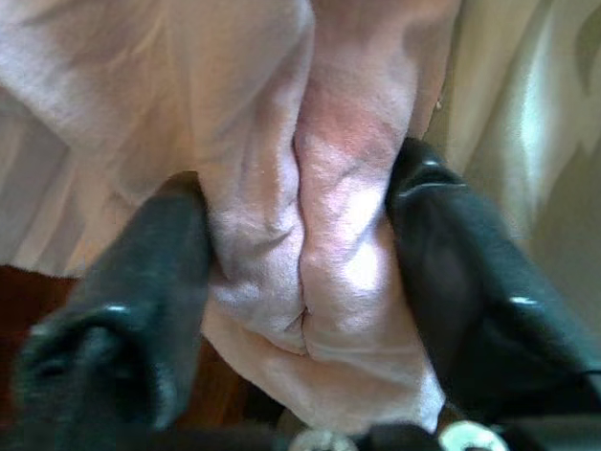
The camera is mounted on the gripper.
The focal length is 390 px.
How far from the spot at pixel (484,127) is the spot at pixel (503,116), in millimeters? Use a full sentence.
As the crow flies, the spot at pixel (503,116) to the spot at pixel (484,127) is 5 mm.

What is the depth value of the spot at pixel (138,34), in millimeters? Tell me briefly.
The depth of the spot at pixel (138,34) is 74 mm.

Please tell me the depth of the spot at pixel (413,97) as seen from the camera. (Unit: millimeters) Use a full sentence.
The distance between the lens and the spot at pixel (413,97) is 78 mm.

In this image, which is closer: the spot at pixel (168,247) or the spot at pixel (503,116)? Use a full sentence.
Between the spot at pixel (168,247) and the spot at pixel (503,116), the lens is nearest to the spot at pixel (168,247).

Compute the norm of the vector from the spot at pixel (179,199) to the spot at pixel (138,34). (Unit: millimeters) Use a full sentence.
The actual distance between the spot at pixel (179,199) and the spot at pixel (138,34) is close to 35 mm.

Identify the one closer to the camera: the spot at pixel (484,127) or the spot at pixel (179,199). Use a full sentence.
Between the spot at pixel (484,127) and the spot at pixel (179,199), the one that comes first in depth is the spot at pixel (179,199).

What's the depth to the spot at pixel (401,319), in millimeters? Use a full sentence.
The spot at pixel (401,319) has a depth from the camera of 87 mm.

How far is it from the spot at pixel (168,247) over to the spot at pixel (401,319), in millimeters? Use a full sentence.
distance from the spot at pixel (168,247) to the spot at pixel (401,319) is roughly 54 mm

